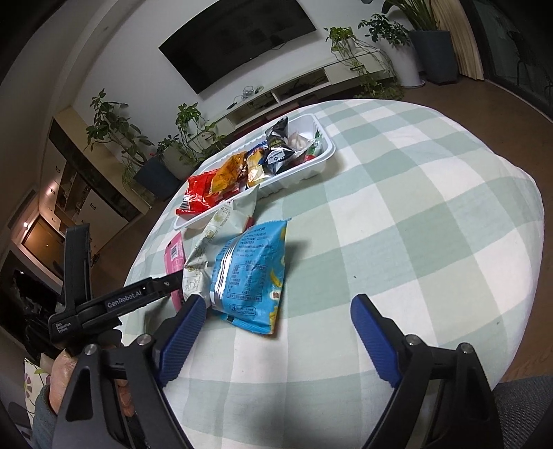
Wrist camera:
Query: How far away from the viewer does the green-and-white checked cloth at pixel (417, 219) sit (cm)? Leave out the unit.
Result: 14.9
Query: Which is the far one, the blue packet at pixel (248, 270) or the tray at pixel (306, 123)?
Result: tray
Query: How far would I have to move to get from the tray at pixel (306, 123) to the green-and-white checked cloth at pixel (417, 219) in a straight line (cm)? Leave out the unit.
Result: 30.6
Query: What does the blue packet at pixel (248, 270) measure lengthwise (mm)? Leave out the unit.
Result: 91
